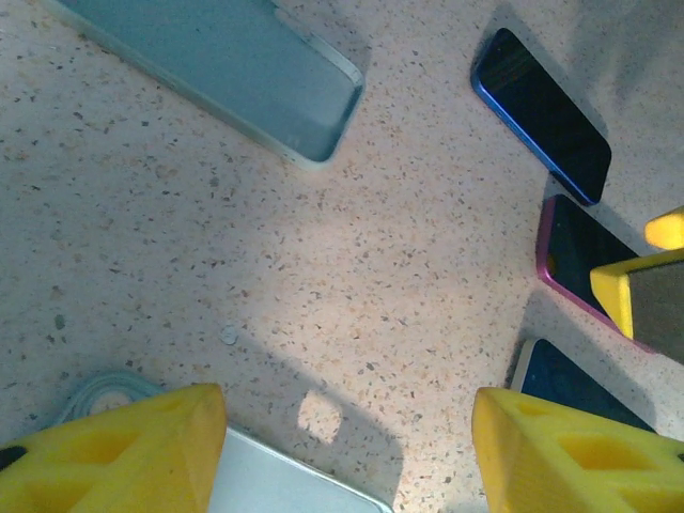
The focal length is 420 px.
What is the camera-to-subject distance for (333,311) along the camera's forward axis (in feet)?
0.684

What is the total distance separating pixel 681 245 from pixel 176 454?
0.310 meters

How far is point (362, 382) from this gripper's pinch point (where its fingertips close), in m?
0.118

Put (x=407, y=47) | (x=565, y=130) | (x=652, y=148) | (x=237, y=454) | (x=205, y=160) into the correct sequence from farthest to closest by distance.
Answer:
(x=652, y=148), (x=565, y=130), (x=407, y=47), (x=205, y=160), (x=237, y=454)

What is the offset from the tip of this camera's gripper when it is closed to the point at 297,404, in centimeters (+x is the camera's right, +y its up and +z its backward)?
(-2.1, -3.4, -9.7)

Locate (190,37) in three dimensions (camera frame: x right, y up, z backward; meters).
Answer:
(-0.075, 0.108, -0.205)

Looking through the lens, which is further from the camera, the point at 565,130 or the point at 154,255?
the point at 565,130

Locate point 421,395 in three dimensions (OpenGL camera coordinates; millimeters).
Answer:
(42, -74, -221)

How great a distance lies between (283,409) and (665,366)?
0.322m

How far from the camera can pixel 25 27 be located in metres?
0.173

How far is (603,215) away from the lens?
1.112 ft

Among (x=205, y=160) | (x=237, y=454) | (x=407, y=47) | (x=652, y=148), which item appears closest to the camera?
(x=237, y=454)

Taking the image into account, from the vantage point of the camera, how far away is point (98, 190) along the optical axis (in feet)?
0.563

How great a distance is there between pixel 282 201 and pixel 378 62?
12.1 centimetres

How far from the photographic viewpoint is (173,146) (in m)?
0.190

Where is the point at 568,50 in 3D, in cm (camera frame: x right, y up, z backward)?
(20.5, 18.6, -37.4)

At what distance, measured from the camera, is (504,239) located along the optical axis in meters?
0.278

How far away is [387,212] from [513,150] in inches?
5.15

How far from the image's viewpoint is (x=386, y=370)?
0.215m

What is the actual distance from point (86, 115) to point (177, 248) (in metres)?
0.068

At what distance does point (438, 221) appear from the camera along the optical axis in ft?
0.834

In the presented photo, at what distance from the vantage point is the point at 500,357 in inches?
9.95

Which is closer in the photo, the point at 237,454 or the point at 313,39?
the point at 237,454

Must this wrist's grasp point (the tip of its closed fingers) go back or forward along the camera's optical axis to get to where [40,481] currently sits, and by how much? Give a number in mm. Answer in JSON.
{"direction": "back", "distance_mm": 36}

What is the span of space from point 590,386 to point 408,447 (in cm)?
14.2

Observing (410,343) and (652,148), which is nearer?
(410,343)

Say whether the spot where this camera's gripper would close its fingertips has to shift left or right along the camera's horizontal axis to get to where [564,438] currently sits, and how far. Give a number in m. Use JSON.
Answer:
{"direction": "right", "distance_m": 0.035}
